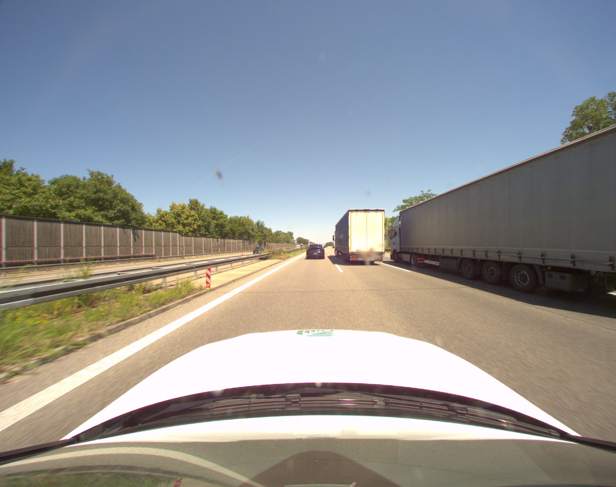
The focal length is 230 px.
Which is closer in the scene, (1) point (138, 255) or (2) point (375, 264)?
(2) point (375, 264)

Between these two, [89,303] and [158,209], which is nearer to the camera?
[89,303]

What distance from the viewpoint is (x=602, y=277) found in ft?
16.8

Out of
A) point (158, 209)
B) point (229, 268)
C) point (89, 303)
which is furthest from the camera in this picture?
point (158, 209)

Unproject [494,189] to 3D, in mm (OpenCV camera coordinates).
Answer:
(6527, -1844, 8257)

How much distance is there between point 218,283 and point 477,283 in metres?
9.53

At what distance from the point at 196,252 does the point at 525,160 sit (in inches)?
1994

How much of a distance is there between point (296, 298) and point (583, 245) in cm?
707

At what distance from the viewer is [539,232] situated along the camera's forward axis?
258 inches

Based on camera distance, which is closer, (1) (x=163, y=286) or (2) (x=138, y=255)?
(1) (x=163, y=286)

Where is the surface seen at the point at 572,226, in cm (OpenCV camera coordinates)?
(645, -39, 571)

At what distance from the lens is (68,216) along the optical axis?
80.1ft

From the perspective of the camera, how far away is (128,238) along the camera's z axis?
29.7 meters

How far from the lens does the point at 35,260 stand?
19944mm

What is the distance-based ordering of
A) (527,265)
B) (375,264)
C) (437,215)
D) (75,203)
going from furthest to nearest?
1. (75,203)
2. (375,264)
3. (437,215)
4. (527,265)

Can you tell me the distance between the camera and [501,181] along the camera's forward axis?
25.8 feet

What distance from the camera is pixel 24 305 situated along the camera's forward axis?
3.88m

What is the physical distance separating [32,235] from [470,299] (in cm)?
3152

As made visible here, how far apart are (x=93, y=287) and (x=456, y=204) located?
508 inches

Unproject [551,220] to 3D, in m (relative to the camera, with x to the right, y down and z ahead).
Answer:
(6.46, -0.58, 6.24)

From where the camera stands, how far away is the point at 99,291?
17.3ft

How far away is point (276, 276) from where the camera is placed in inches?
441

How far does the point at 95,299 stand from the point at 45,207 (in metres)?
29.1
